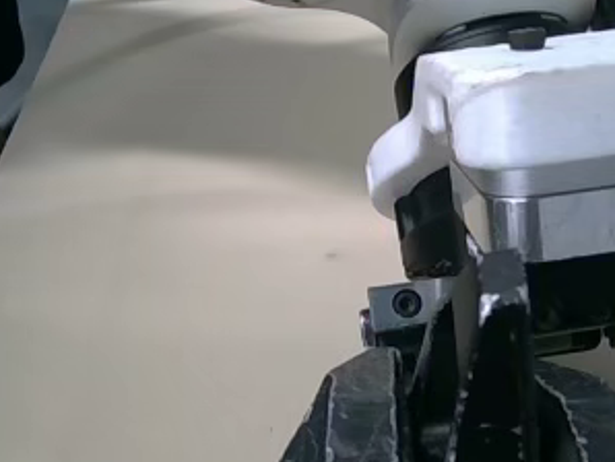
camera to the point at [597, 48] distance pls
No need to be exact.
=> Around 11 centimetres.
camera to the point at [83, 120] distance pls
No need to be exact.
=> Around 28 centimetres.
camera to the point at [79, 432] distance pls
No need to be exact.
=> Around 21 centimetres.
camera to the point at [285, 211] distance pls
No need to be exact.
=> Around 24 centimetres.
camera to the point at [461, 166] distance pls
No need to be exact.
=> Around 11 centimetres.
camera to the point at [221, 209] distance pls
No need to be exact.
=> Around 25 centimetres.
